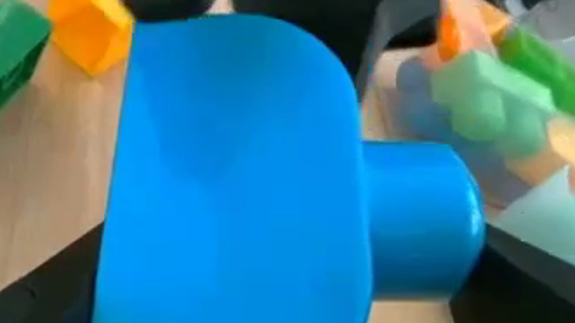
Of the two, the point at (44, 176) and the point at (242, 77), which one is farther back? the point at (44, 176)
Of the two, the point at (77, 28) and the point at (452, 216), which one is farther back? the point at (77, 28)
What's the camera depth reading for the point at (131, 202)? about 0.076m
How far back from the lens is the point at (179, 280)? about 0.072m
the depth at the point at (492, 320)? about 0.090m
